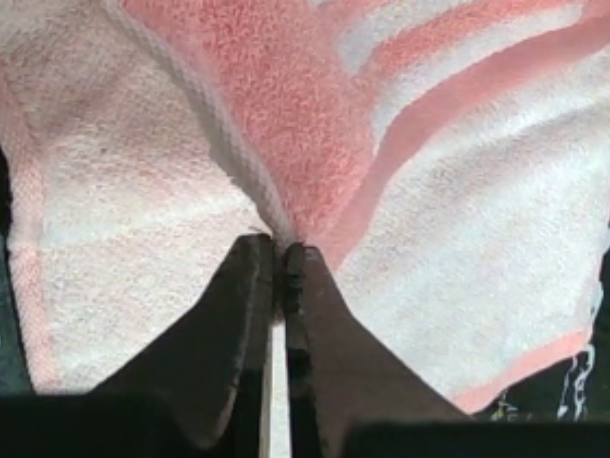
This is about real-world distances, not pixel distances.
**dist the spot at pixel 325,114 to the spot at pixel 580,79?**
11.1 centimetres

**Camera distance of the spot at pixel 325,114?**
23.4 centimetres

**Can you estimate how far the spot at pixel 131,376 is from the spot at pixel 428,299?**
23.0 centimetres

